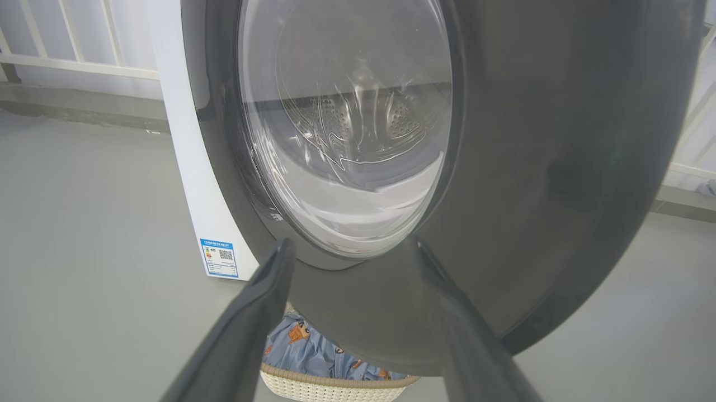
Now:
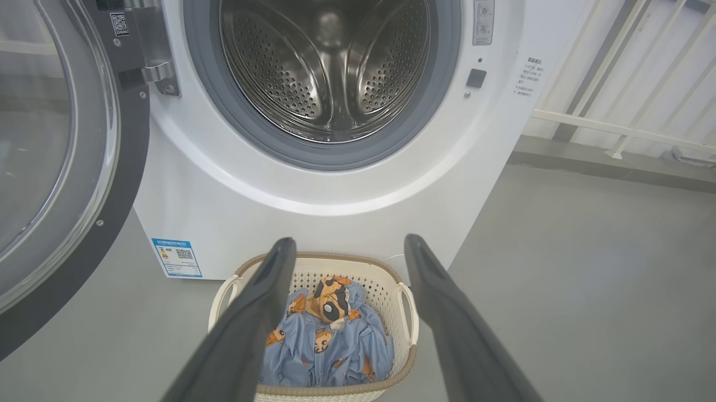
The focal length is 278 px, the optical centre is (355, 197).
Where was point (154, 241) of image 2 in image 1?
[202, 241]
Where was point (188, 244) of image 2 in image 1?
[230, 246]
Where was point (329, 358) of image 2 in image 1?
[348, 360]
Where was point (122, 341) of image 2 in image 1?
[166, 328]
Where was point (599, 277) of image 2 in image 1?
[624, 308]
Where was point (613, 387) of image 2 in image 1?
out of view
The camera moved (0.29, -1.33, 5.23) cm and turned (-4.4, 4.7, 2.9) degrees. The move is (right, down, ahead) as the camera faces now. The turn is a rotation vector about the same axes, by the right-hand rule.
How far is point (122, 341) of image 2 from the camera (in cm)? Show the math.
Same point in image 1: (166, 328)
Lens distortion: too large to triangulate
Depth ≈ 44.8 cm
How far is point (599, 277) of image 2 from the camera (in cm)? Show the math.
Same point in image 1: (624, 308)
Lens distortion: too large to triangulate
Depth ≈ 74.7 cm
